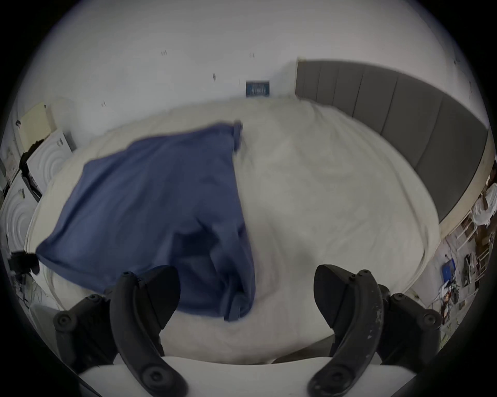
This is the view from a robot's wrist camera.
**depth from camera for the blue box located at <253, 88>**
It's about 892 millimetres away.

